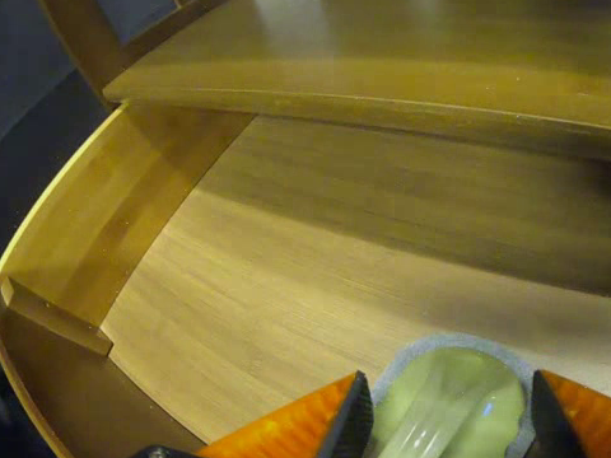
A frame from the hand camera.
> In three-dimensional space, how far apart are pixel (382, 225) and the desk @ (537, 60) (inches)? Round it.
approximately 6 inches
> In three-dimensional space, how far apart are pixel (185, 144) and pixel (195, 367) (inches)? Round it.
approximately 8 inches
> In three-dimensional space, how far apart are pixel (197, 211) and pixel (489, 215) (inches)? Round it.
approximately 8 inches
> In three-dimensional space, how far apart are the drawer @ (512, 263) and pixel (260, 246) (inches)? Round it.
approximately 6 inches
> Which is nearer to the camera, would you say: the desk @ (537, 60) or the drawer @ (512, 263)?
the desk
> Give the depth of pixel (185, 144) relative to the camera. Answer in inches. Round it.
approximately 13 inches
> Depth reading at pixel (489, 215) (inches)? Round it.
approximately 8 inches
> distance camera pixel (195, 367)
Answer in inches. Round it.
approximately 9 inches
